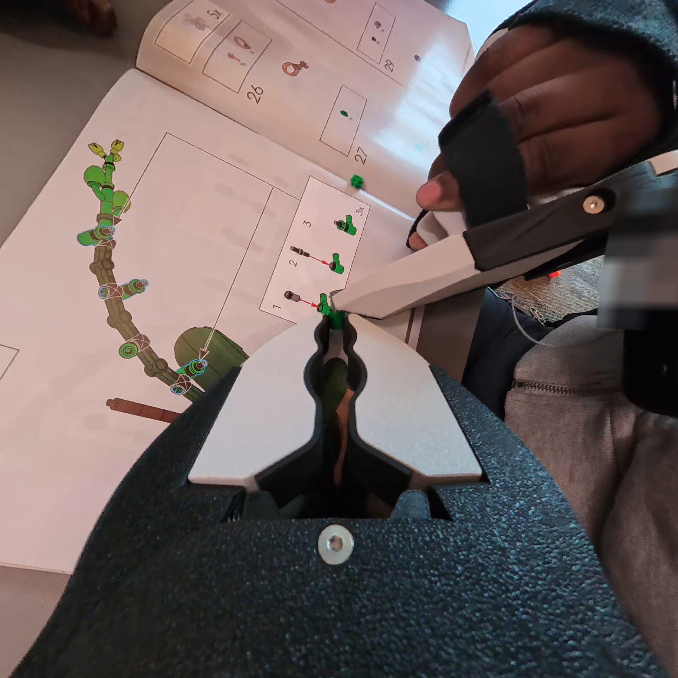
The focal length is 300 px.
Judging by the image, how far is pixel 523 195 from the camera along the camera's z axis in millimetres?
110

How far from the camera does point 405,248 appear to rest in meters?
0.177

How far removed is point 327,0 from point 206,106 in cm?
13.0

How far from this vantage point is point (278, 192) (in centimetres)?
15.5

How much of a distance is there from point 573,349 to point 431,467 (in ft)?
0.763

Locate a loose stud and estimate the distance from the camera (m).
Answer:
(357,181), 0.171 m

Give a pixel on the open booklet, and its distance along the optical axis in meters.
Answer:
(195, 197), 0.139 meters

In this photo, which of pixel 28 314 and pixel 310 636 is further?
pixel 28 314

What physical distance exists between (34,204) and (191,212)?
56 mm

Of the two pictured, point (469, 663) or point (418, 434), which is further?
point (418, 434)

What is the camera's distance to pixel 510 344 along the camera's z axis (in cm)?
31.6

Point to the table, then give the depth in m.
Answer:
(14, 77), 0.123 m

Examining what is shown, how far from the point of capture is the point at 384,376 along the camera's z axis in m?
0.091

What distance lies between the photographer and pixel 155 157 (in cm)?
13.7

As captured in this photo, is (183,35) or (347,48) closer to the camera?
(183,35)

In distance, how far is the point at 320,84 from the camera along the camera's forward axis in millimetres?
180

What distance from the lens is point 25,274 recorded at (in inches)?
4.36

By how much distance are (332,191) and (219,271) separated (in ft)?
0.260

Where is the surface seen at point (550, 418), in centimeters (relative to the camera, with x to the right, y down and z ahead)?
(14.9, 5.6, 21.1)

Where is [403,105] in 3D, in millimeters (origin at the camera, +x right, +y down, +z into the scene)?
(44, -158, 202)
